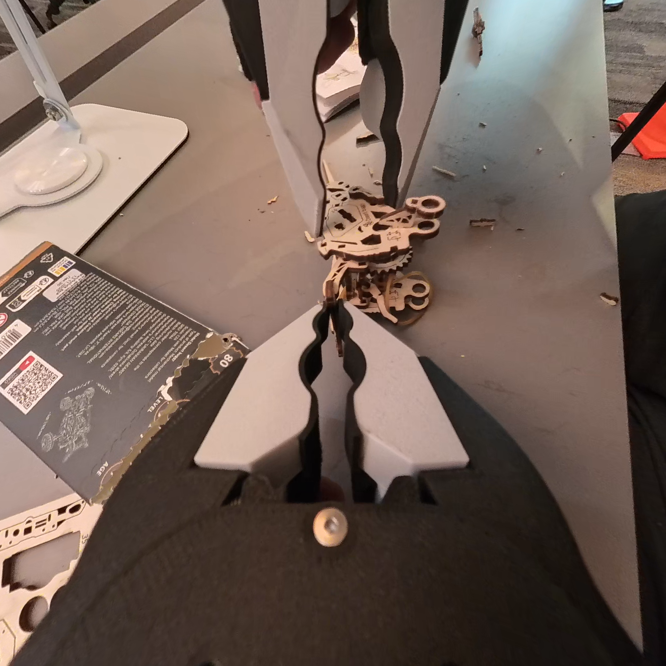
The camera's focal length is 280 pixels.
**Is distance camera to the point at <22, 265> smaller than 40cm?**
Yes

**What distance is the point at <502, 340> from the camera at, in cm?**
About 17.6cm

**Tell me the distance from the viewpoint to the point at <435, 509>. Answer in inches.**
About 2.0in

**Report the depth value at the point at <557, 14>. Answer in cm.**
About 36.0cm

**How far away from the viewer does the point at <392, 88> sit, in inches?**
About 5.1in

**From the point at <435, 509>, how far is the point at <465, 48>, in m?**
About 0.491m

